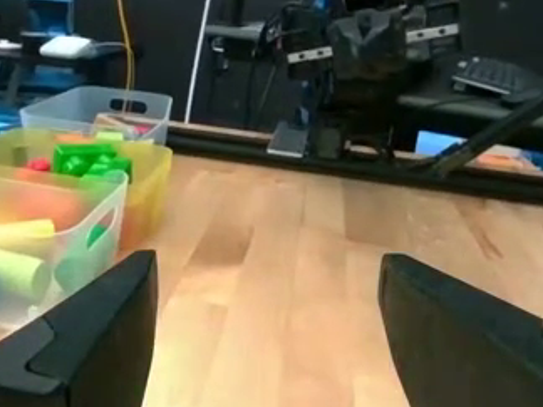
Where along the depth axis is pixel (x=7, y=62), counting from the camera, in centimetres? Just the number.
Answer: 189.5
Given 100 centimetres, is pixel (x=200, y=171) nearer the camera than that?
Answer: yes
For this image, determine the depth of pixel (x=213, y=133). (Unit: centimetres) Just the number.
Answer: 83.2
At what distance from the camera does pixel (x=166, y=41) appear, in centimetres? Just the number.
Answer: 261.7
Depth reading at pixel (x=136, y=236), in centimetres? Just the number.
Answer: 50.0
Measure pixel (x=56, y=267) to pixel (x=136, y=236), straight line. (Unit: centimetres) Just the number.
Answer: 15.3
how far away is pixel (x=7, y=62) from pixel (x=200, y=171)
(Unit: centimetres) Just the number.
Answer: 155.9
